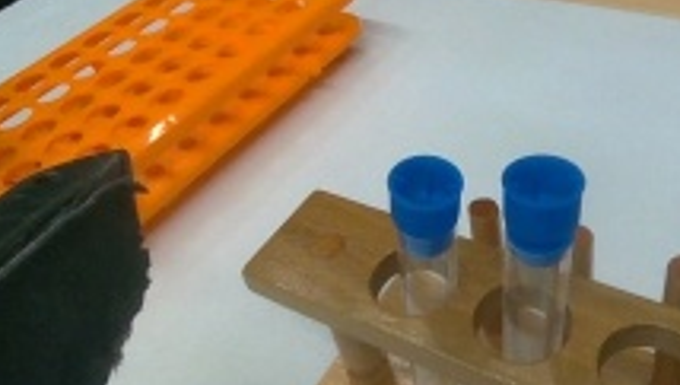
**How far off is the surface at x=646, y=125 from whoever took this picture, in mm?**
315

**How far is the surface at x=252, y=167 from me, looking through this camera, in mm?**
362

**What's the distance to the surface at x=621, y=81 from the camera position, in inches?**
13.5

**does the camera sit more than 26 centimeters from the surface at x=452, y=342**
nope

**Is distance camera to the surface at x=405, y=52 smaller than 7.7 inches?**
nope

